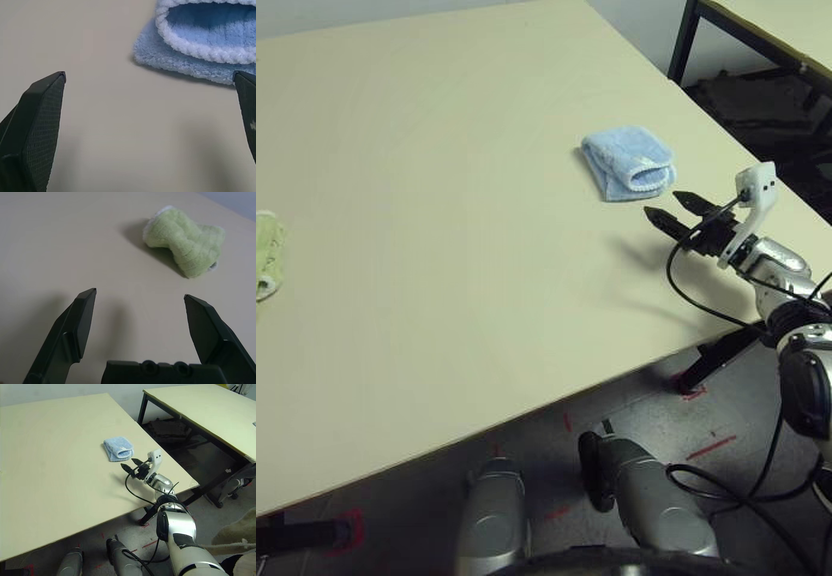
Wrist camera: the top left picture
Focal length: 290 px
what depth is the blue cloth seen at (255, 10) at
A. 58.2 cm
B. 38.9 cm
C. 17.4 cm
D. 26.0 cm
C. 17.4 cm
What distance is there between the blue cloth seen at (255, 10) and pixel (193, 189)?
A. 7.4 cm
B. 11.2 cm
B. 11.2 cm
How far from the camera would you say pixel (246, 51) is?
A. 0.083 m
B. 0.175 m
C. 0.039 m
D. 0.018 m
B. 0.175 m
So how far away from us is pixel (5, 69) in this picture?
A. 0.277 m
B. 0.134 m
A. 0.277 m
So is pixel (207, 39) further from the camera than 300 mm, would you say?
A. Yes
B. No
B. No
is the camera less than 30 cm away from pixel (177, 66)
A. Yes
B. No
A. Yes
